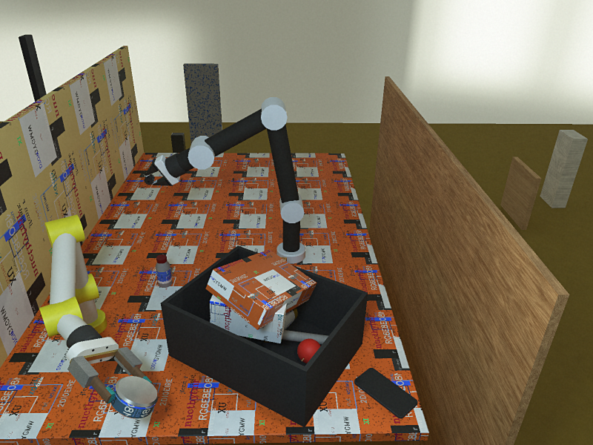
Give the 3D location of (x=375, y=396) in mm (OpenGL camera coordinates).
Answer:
(182, -401, -1114)

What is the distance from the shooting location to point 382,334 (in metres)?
1.303

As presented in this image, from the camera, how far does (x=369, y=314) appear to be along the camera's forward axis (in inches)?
54.18

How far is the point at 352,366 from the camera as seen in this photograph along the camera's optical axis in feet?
3.946

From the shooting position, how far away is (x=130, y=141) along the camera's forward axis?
2201mm

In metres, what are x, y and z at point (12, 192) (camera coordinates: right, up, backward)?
(-0.729, 0.077, -1.241)

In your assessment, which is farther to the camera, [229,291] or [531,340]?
[229,291]

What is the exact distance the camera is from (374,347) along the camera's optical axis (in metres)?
1.262

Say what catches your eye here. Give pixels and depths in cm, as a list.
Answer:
- can (134, 397): 90.5 cm
- phone (386, 392): 112.4 cm
- box (260, 287): 111.1 cm
- bottle (163, 271): 143.9 cm

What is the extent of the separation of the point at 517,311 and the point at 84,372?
86.6 cm

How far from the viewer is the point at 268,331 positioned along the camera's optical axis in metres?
1.133

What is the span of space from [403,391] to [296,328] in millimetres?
330

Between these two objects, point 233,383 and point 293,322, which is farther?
point 293,322

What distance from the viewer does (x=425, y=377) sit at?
1.643 meters

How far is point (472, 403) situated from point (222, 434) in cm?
64.3

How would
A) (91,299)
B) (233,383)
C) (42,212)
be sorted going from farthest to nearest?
(42,212), (91,299), (233,383)

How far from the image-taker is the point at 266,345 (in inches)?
49.48

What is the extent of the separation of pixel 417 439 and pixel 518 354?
0.286 metres
